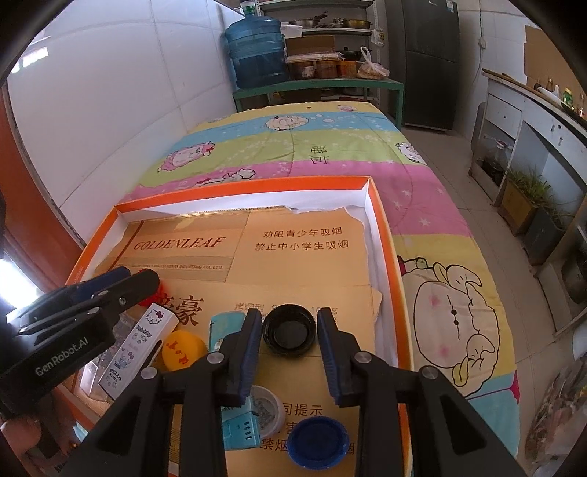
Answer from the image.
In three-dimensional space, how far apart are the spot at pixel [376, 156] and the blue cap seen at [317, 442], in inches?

Best guess: 12.0 in.

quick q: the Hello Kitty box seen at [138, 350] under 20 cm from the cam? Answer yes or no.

Yes.

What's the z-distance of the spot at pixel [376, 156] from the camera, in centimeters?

Its depth is about 26.4 cm.

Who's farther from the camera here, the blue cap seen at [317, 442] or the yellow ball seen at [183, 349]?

The yellow ball is the farther one.

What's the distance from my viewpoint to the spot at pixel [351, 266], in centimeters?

It's 15.4 cm away.

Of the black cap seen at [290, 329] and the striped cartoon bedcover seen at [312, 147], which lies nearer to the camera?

Looks like the black cap.

